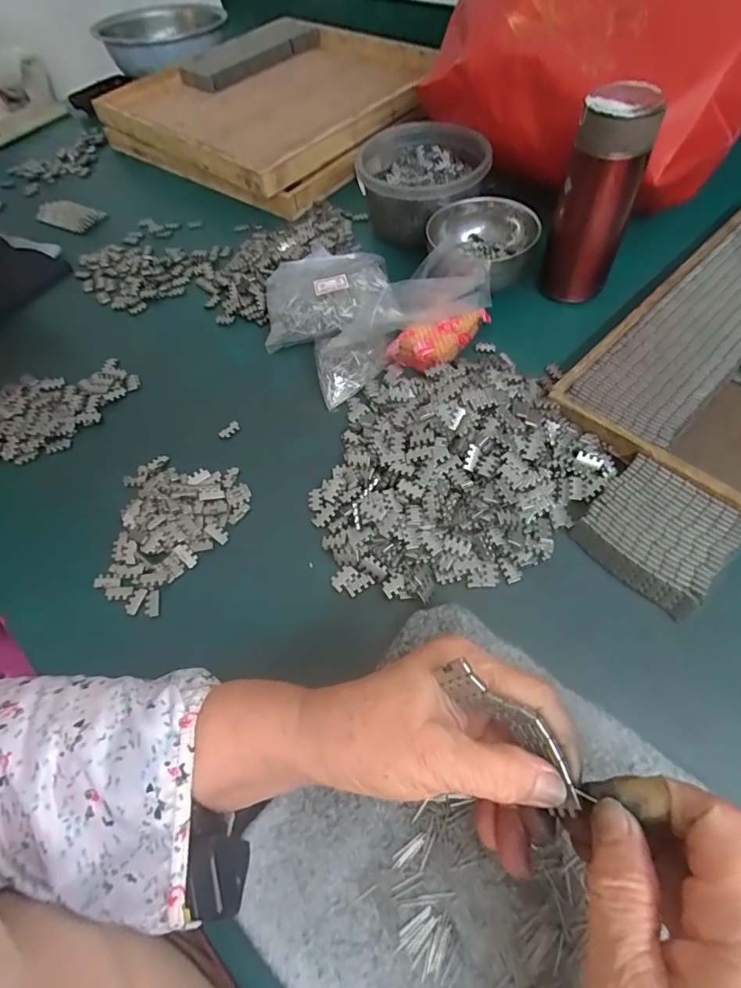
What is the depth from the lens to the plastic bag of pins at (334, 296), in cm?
49.6
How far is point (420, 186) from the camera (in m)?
0.504
